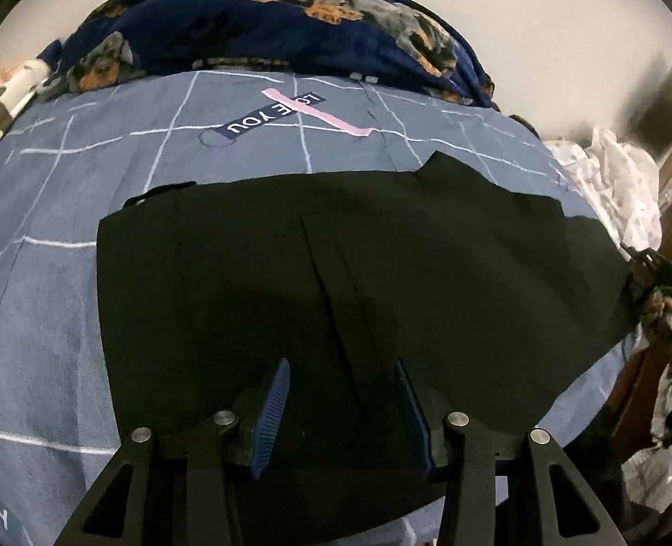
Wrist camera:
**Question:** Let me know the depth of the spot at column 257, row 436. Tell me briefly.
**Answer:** About 6.9cm from the camera.

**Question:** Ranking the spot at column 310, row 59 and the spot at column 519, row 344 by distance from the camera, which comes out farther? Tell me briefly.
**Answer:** the spot at column 310, row 59

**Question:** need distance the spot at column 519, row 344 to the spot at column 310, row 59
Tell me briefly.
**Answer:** Just about 39.4cm.

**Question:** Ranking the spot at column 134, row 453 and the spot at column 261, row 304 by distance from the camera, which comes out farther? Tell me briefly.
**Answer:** The spot at column 261, row 304, I'd say.

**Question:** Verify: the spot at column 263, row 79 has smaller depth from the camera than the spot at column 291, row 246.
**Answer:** No.

